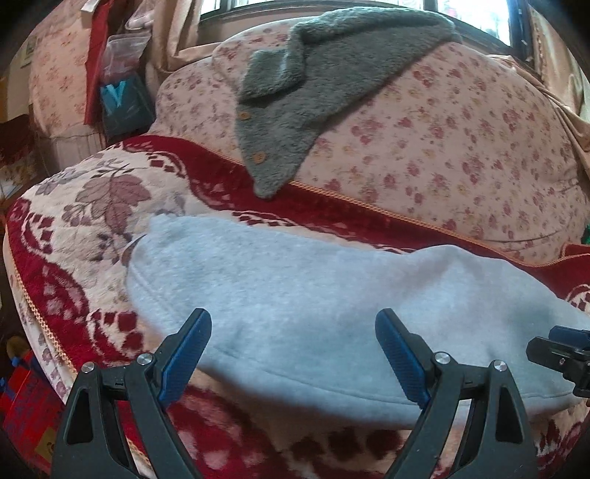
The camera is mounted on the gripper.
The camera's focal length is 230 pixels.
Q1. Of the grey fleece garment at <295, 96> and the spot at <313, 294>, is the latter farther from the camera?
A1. no

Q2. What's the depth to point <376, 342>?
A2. 16.5 cm

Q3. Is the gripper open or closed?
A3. Open

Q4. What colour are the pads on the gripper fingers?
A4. Dark blue

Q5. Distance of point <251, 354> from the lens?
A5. 13.9 cm

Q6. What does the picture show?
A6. A robot gripper is in front of a sofa with floral upholstery and a red and cream patterned cover, with a light blue cloth item on the seat and a grey-green fleecy garment draped over the back.

